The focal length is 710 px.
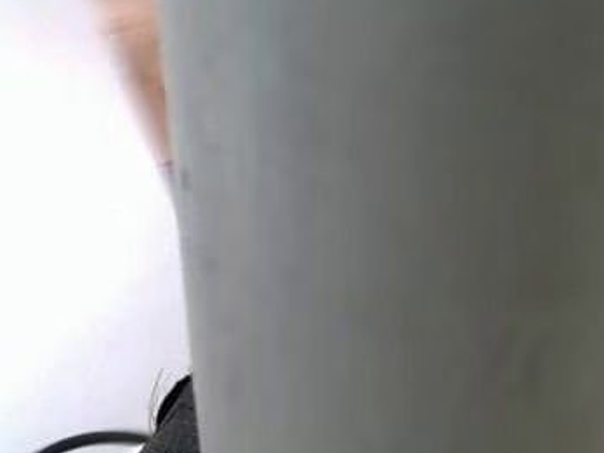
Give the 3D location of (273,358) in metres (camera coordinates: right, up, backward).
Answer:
(-0.002, -0.011, -0.055)

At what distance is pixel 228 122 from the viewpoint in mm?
54

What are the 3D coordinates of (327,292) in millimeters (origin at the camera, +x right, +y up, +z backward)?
(2, -5, -52)

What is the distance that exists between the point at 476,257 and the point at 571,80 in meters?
0.01

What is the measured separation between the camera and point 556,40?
4.6 centimetres

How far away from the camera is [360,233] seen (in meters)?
0.05

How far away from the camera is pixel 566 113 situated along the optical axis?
0.05 m

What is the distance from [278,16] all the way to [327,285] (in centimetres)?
1.9

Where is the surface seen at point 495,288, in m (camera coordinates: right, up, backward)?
(0.014, -0.004, -0.048)

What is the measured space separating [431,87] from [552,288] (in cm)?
1.7

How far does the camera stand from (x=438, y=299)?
0.161 ft

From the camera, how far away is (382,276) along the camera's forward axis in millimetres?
50

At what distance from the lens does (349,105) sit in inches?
1.92

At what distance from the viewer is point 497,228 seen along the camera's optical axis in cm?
4.8

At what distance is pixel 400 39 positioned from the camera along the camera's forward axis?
47 millimetres
